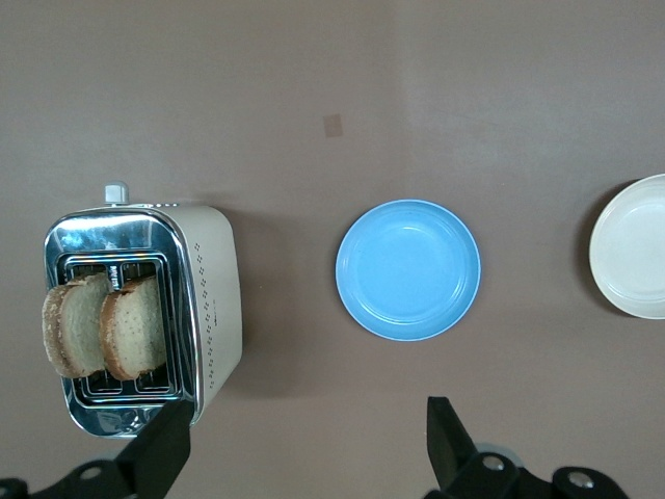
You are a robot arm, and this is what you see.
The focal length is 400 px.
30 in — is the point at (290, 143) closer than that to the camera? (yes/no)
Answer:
Yes.
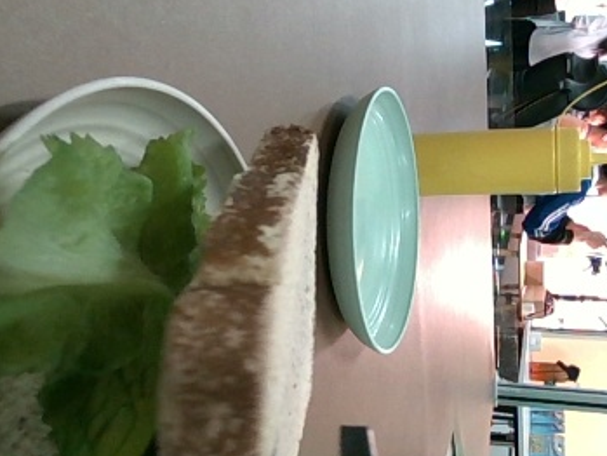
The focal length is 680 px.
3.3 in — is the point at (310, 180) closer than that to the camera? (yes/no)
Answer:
No.
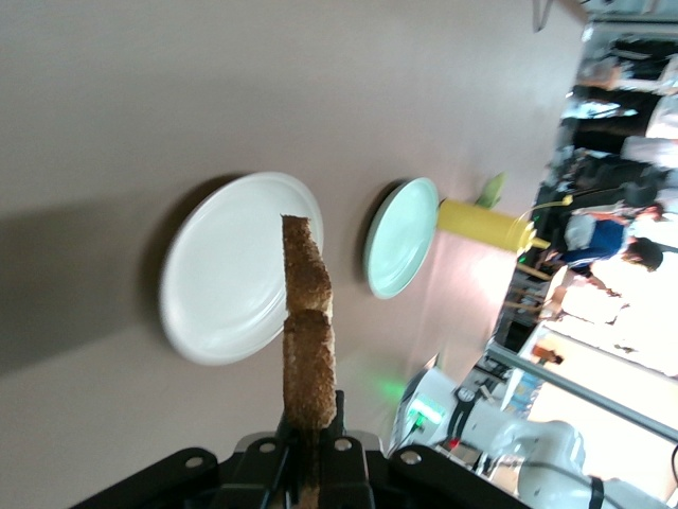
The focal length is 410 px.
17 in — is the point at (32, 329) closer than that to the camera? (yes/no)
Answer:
Yes.
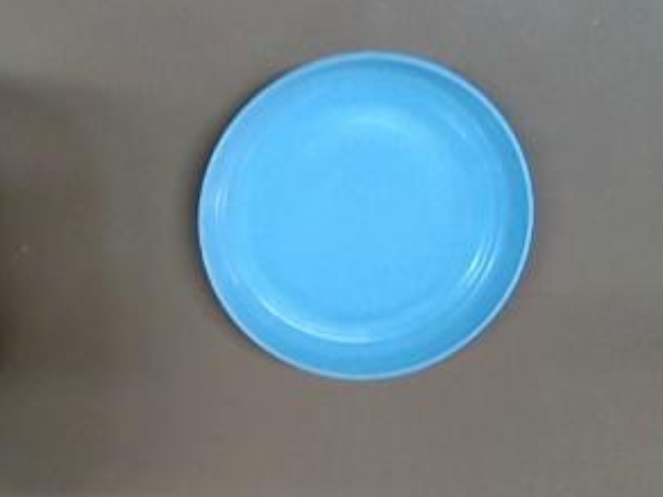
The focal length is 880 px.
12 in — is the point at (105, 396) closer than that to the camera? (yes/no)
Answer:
No.
